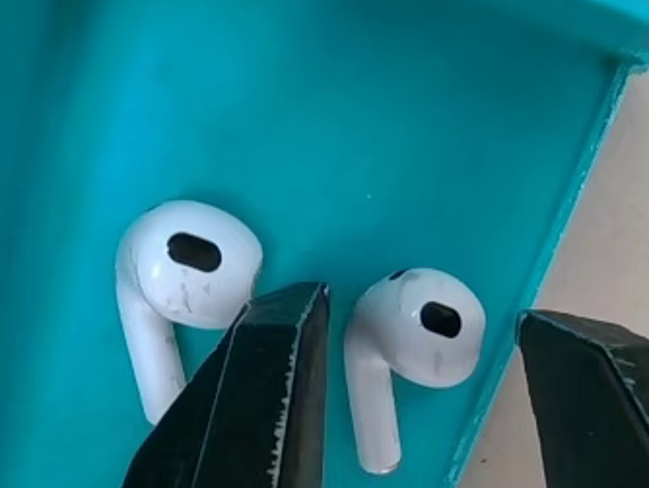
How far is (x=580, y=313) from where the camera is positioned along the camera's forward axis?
0.11 metres

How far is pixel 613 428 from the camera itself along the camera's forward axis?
0.07 meters

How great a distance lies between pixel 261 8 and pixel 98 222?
3.5 centimetres

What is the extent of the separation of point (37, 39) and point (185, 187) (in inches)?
0.96

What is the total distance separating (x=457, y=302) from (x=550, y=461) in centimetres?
2.4

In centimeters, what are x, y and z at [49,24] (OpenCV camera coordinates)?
(-3.2, -2.5, 9.1)

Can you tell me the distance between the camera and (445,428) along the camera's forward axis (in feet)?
0.36

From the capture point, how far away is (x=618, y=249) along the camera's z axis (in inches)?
4.18

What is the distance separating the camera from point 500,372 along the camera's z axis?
0.356ft

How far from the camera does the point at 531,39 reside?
94 mm

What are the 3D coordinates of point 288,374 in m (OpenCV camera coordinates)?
(-0.004, 0.014, 0.080)

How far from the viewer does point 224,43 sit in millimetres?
98

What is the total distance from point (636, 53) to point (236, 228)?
5.2cm

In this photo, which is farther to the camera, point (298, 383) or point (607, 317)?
point (607, 317)

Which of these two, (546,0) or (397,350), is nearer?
(546,0)

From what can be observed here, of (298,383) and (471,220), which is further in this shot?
(471,220)

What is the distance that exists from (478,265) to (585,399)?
2.7 cm

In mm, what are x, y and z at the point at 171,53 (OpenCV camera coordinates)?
(-19, -24, 99)

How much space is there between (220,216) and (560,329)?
0.04 metres

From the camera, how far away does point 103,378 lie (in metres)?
0.11

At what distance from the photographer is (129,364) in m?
0.11
